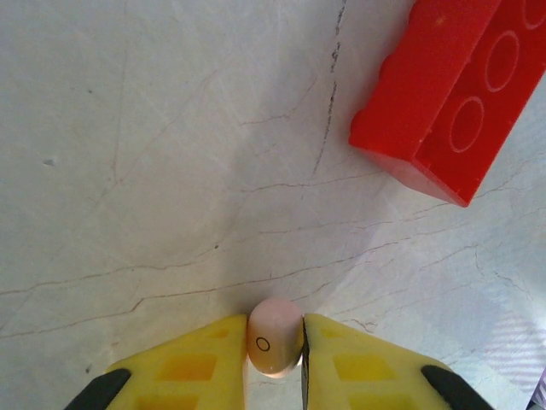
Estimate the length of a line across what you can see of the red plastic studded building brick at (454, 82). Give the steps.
Real size ≈ 3.5 cm
Endpoints: (394, 50), (518, 116)
Size in the image = √((518 − 394)² + (116 − 50)²) = 140 px
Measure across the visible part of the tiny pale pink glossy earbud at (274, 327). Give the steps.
Real size ≈ 2.0 cm
Endpoints: (274, 297), (274, 377)
Size in the image = 377 − 297 = 80 px
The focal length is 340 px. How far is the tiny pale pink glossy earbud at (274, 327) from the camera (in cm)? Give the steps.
Distance from the camera = focal length × real size / size in the image = 340 × 2.0 / 80 = 8.5 cm
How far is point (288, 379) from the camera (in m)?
0.113
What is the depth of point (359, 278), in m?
0.114
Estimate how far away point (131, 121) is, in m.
0.062
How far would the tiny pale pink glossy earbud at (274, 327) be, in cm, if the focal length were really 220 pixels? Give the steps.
Distance from the camera = focal length × real size / size in the image = 220 × 2.0 / 80 = 5.5 cm
